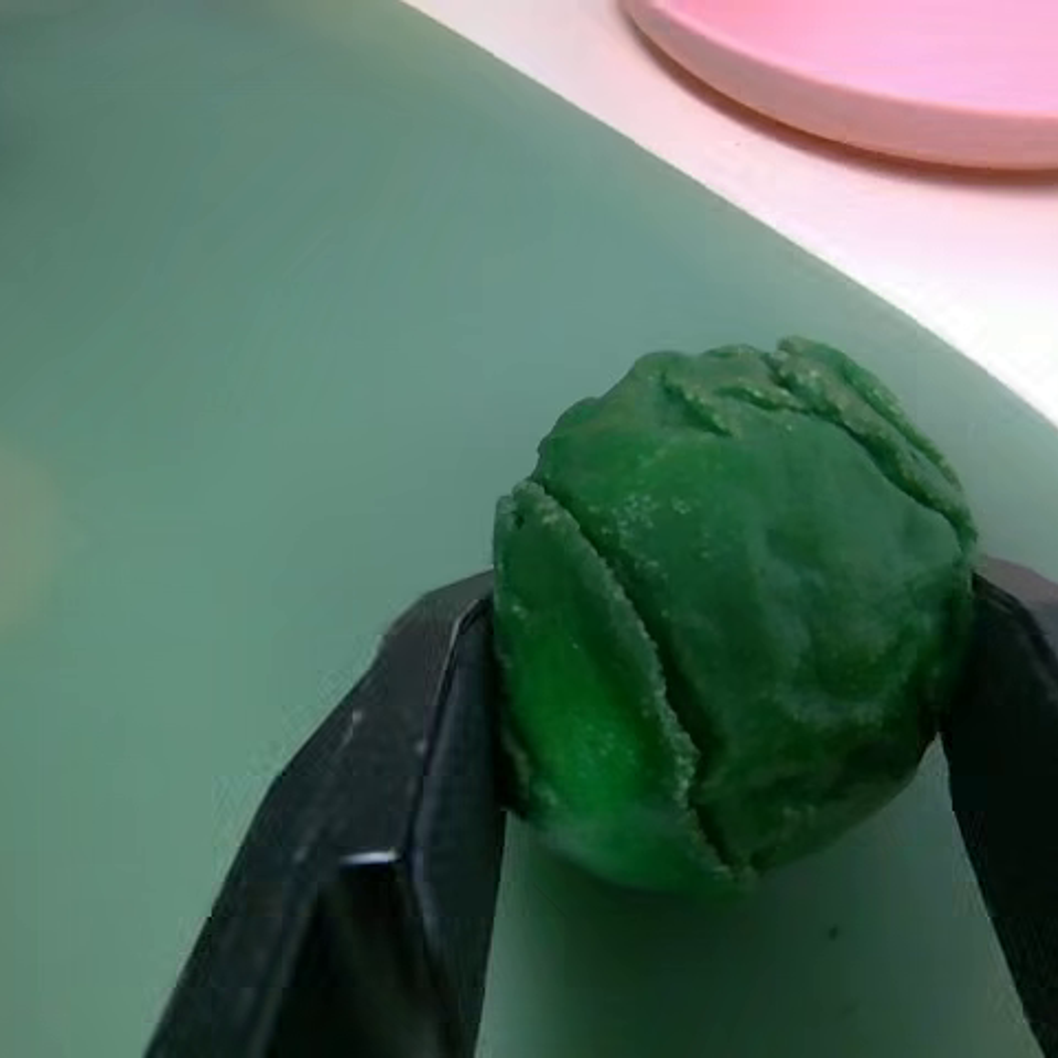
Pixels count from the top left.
Not the length, the width: how wide is the green ball?
1.7 inches

From where this photo was taken, how far away is the green ball?
2.8 inches

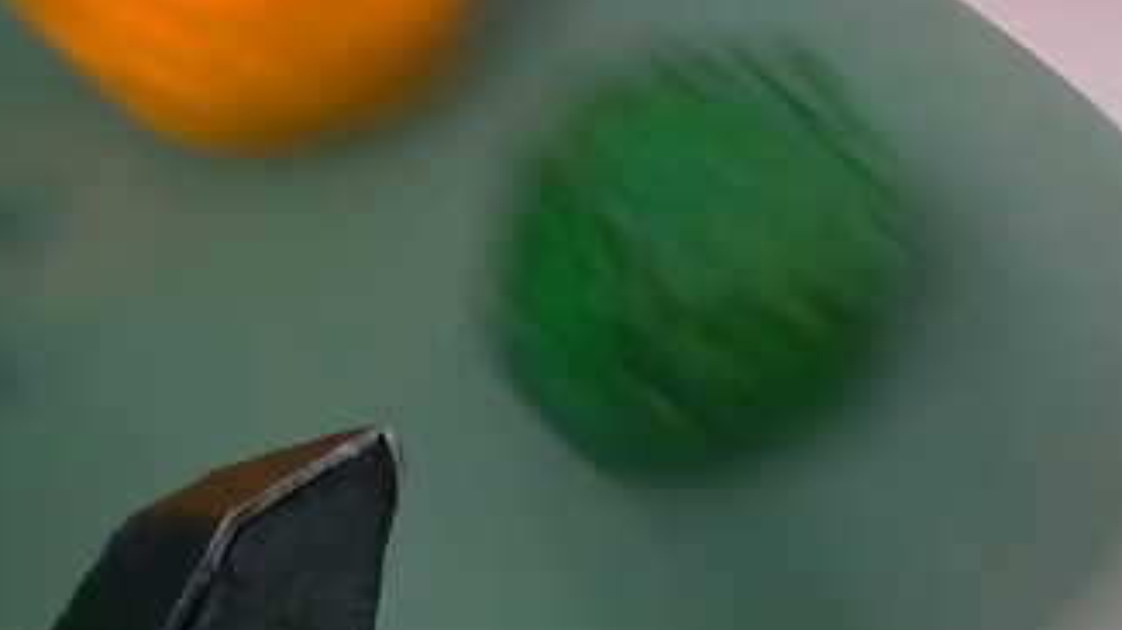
From where this photo was taken, how far away is the green ball?
6.6 inches

